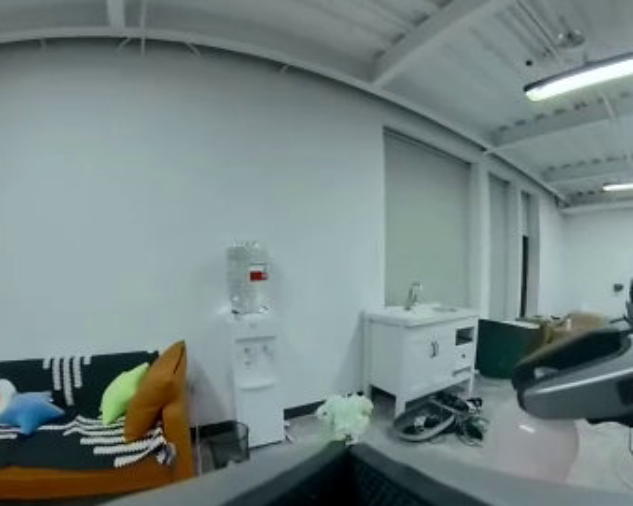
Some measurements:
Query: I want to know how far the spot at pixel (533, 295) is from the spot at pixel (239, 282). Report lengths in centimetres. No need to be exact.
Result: 465 centimetres
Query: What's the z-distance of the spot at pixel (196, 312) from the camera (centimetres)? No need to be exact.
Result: 175 centimetres
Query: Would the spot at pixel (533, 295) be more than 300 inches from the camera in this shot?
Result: no
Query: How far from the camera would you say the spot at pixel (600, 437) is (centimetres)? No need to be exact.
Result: 119 centimetres
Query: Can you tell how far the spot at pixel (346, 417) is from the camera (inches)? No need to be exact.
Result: 23 inches
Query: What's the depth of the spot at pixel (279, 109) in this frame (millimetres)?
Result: 2142 millimetres
